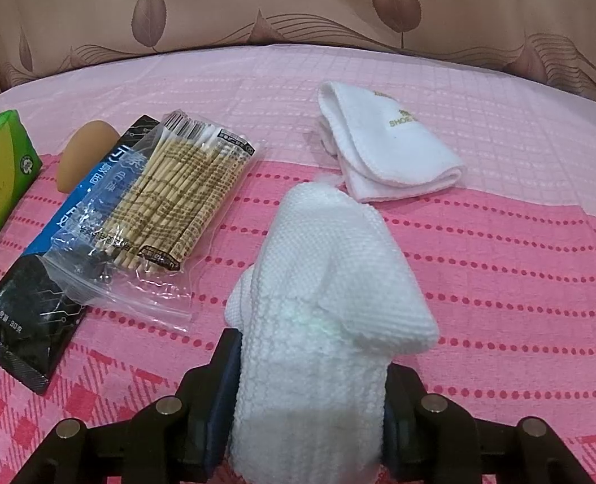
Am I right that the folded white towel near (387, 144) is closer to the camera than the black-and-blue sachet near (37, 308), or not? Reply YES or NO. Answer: NO
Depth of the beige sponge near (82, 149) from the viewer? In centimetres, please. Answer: approx. 17.7 centimetres
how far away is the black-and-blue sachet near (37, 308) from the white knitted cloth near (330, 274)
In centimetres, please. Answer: approx. 13.2 centimetres
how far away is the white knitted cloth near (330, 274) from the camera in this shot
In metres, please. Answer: approx. 0.085 metres
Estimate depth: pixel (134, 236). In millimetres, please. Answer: approx. 146 millimetres
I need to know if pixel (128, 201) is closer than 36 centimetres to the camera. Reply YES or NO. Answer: YES
